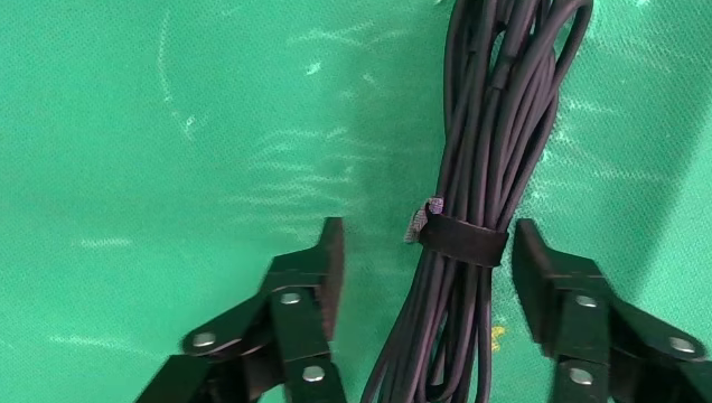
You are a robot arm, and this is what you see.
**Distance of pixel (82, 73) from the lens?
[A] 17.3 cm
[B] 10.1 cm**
[A] 17.3 cm

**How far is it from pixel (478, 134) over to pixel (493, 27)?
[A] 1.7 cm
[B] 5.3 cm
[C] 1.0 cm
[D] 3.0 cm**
[D] 3.0 cm

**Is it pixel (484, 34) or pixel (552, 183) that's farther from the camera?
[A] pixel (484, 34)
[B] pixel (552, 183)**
[B] pixel (552, 183)

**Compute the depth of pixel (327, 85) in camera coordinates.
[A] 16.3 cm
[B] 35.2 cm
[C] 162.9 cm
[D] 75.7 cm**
[A] 16.3 cm

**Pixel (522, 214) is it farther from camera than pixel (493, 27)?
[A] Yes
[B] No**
[A] Yes

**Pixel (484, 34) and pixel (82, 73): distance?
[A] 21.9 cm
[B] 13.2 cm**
[B] 13.2 cm

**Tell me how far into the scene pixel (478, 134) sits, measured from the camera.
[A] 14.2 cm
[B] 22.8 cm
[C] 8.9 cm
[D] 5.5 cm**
[A] 14.2 cm

